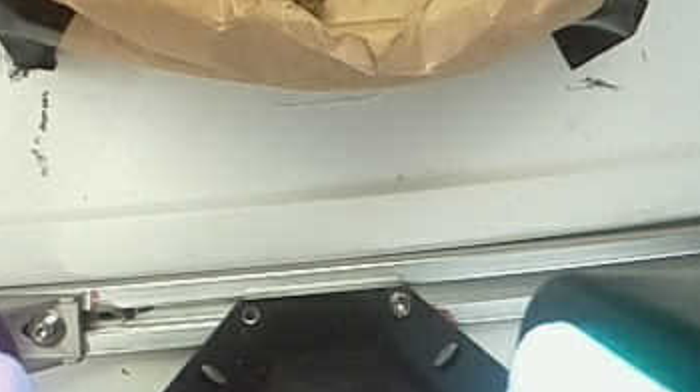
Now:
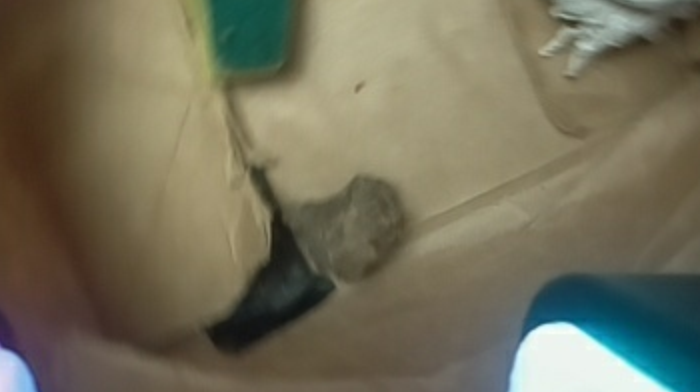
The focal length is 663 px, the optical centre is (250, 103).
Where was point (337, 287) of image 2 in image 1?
hidden
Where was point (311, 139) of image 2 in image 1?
out of view
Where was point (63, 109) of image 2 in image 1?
out of view
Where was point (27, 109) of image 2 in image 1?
out of view
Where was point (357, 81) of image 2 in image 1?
out of view
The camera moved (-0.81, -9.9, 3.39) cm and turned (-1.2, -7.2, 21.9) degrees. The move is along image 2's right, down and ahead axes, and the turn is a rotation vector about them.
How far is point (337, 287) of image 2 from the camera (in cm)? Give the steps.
Same point in image 1: hidden, so can't triangulate
Depth by eye ≈ 23.3 cm
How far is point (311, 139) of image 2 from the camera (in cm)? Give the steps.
Same point in image 1: out of view, so can't triangulate
Depth by eye ≈ 24.1 cm
